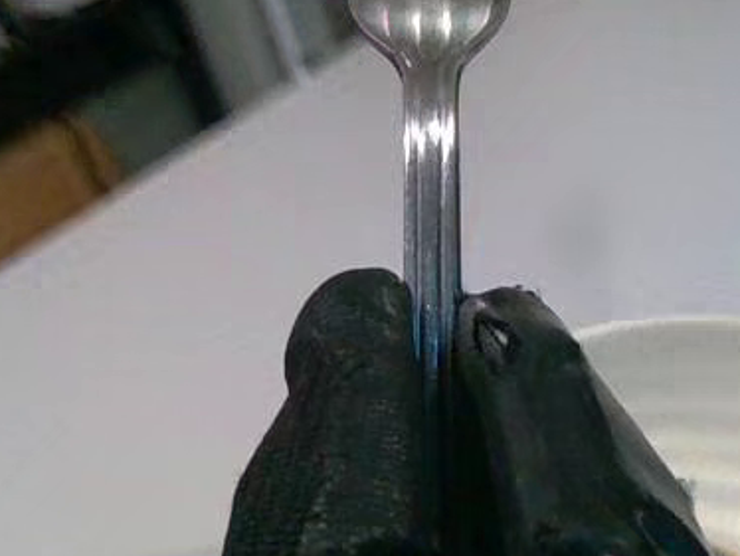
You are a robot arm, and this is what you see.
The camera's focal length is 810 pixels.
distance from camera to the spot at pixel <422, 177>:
10.3 cm.
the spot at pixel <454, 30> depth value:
10.9 cm.
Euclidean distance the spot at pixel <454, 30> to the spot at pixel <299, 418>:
6.2 cm.
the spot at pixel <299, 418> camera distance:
7.2 cm.
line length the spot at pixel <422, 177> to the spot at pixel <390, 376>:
3.7 cm.
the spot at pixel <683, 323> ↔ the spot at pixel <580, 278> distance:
15.4 cm.
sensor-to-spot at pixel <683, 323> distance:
22.8 cm.
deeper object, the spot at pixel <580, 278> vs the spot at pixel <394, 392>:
The spot at pixel <580, 278>.
